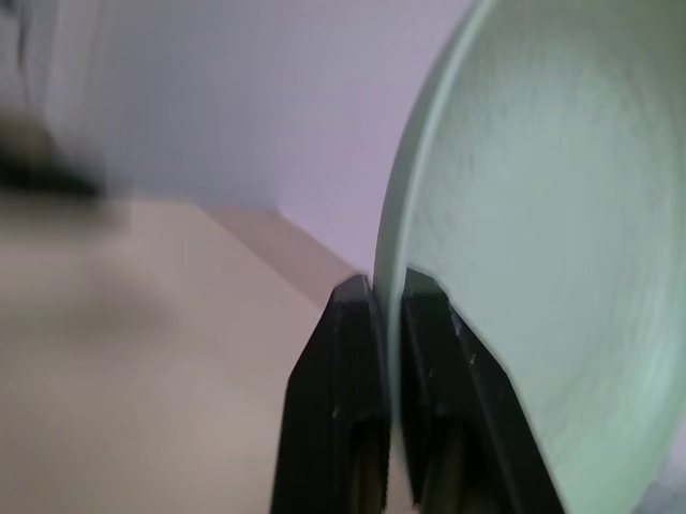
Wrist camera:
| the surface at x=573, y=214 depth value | 14.4 cm |
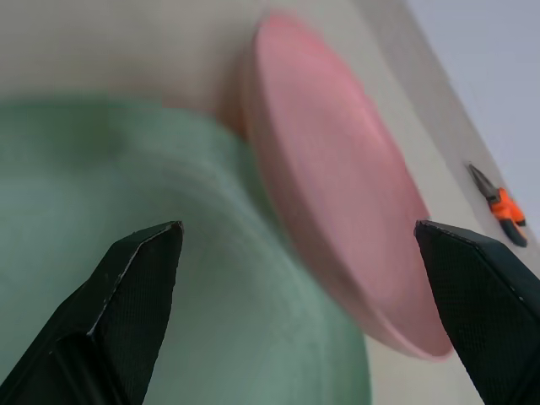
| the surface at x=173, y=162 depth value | 13.4 cm |
